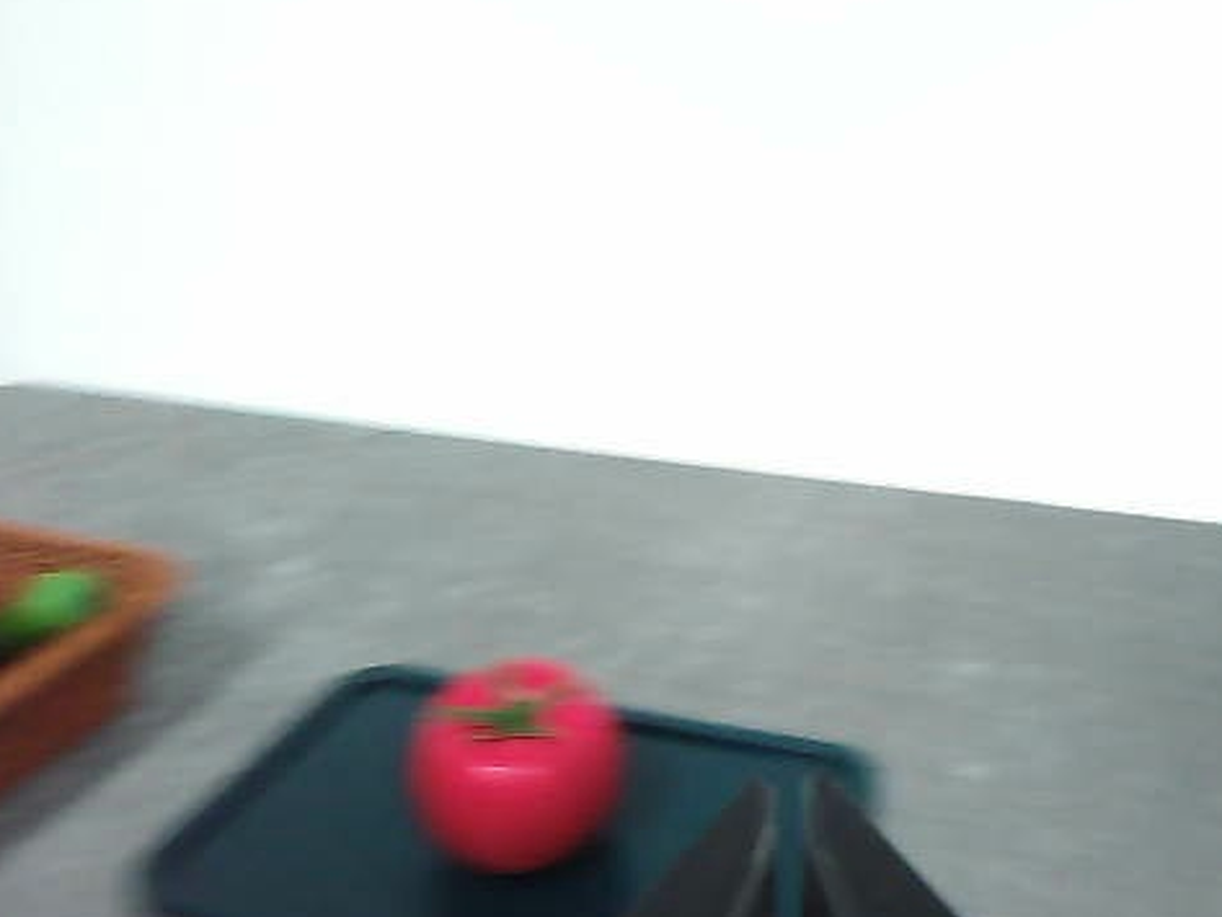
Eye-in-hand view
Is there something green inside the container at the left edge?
Yes, something bright green

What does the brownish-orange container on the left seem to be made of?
Woven wicker, or plastic made to look like it

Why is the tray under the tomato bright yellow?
It isn't yellow; it's dark blue-green.

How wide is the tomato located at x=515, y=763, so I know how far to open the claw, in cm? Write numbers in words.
Eight centimetres

